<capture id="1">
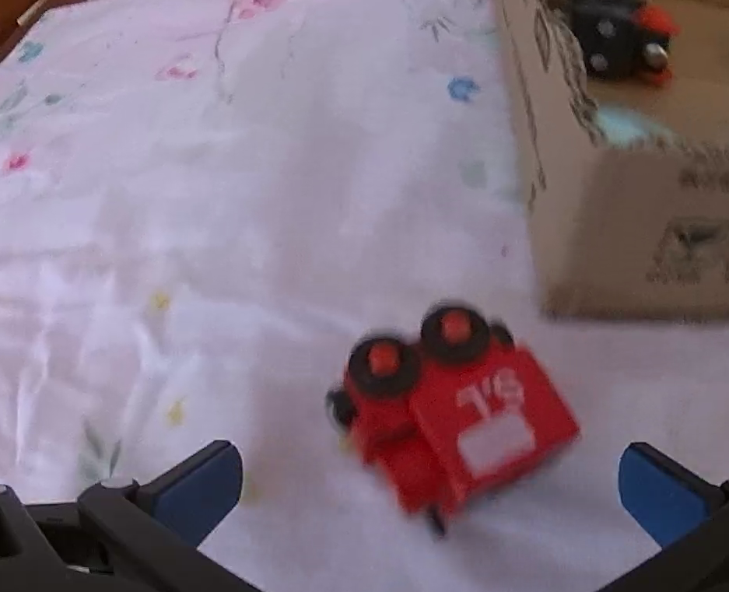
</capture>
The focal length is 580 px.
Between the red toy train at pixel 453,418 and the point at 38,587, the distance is 10 centimetres.
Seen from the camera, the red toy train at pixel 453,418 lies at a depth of 14 centimetres.
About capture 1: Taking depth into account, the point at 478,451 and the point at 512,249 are 9 centimetres apart.
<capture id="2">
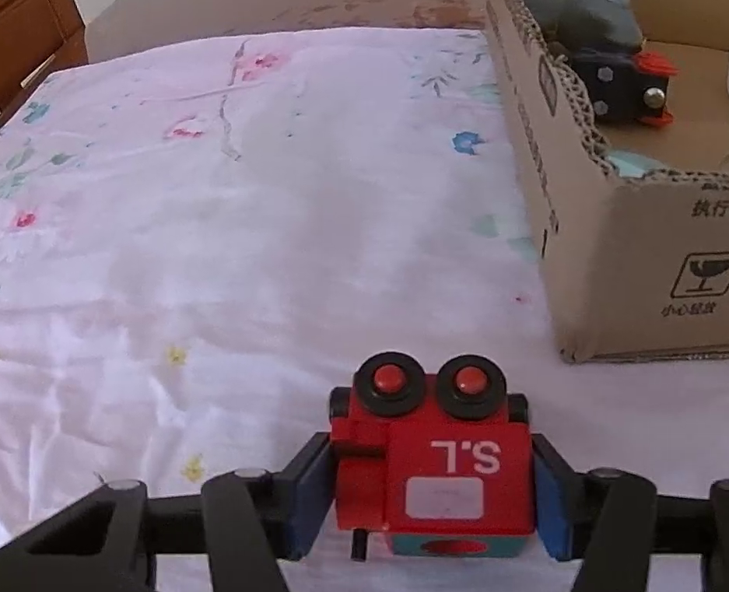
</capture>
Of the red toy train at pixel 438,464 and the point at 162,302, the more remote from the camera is the point at 162,302.
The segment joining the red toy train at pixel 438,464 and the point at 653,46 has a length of 33 centimetres.
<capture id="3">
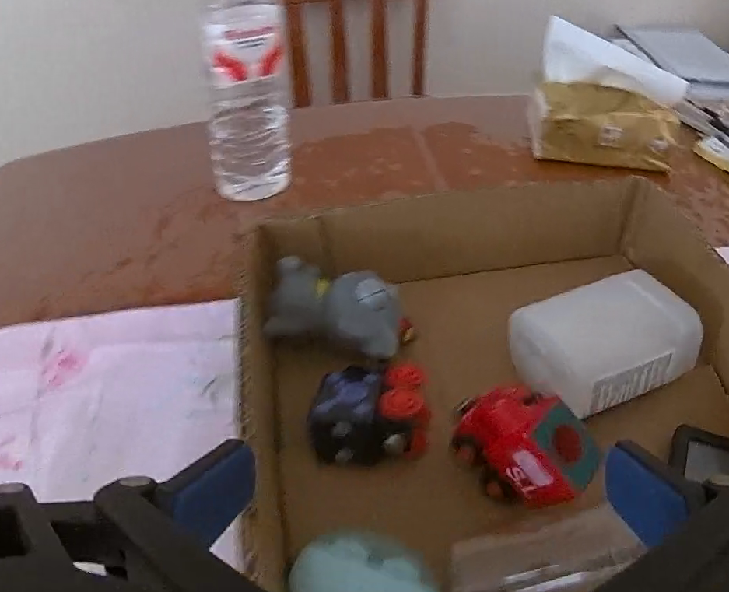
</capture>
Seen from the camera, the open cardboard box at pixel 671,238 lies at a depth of 32 centimetres.
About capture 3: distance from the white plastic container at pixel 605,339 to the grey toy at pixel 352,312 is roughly 12 centimetres
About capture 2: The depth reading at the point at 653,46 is 32 centimetres.
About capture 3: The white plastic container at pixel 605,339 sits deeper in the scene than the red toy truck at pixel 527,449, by 5 centimetres.
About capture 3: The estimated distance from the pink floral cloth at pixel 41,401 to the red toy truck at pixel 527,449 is 28 centimetres.
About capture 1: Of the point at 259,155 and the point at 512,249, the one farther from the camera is the point at 259,155.
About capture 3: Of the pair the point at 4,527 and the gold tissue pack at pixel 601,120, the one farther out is the gold tissue pack at pixel 601,120.
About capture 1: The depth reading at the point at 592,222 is 14 centimetres.
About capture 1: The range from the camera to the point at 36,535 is 7 centimetres.
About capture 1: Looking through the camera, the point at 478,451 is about 13 centimetres away.
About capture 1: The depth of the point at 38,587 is 6 centimetres.
